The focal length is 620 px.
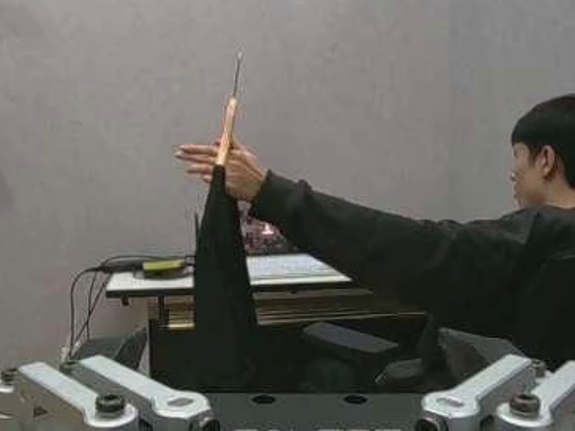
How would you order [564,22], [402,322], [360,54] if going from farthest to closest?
[360,54] → [402,322] → [564,22]

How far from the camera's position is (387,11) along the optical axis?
2.297 meters

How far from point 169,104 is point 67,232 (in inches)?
22.70

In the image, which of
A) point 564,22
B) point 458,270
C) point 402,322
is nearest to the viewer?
point 458,270

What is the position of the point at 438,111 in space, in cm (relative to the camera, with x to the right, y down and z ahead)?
(57.3, -39.9, 236.4)

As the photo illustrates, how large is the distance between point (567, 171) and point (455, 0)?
1.303 metres

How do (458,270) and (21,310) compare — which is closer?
(458,270)

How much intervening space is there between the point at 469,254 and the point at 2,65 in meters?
1.744

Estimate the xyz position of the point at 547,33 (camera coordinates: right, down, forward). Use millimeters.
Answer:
(730, -512, 1744)

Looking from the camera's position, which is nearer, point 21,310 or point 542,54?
point 542,54

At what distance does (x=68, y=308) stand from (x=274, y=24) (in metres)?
1.253

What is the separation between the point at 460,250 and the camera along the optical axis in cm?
100.4

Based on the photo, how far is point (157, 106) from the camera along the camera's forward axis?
216.5 centimetres

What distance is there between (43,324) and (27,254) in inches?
9.91

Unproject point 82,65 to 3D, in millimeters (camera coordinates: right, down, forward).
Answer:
(-711, -523, 2108)

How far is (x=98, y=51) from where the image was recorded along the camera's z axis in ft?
6.933

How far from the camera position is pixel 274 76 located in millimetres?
2234

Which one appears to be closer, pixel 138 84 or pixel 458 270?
pixel 458 270

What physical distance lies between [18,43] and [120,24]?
35.4cm

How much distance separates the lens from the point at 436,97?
7.740 ft

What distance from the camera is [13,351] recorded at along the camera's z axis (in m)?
2.135

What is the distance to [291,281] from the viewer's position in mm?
1767

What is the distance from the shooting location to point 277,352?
209.9 cm
